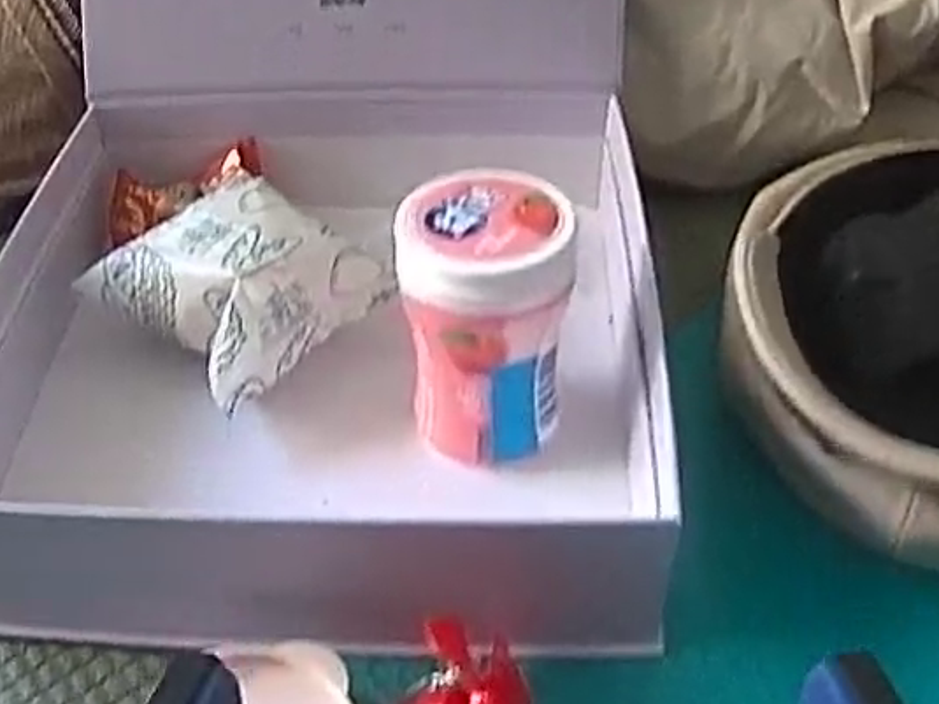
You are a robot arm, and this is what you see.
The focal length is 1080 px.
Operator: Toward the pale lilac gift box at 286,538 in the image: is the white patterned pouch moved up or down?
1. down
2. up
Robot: 1
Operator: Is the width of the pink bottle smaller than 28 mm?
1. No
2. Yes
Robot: 1
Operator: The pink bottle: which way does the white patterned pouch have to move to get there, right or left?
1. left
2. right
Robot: 2
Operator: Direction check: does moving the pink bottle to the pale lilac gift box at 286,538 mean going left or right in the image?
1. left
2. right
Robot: 1
